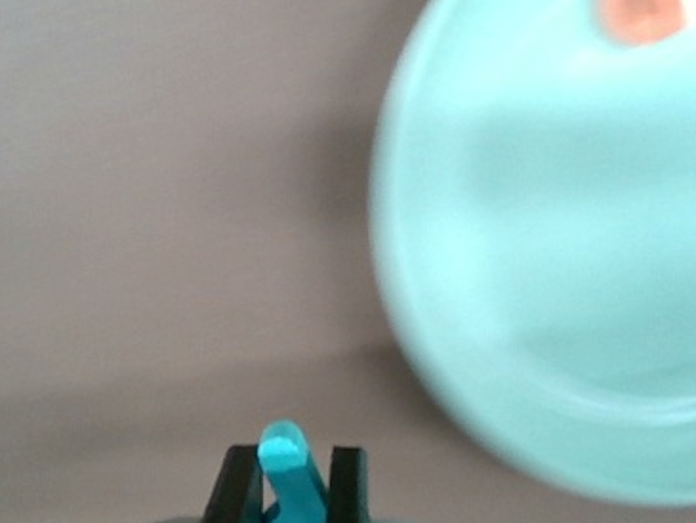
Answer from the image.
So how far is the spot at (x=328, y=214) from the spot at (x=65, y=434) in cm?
11.3cm.
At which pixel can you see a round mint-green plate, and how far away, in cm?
(x=649, y=334), 24.1cm
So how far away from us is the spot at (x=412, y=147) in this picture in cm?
20.7cm.
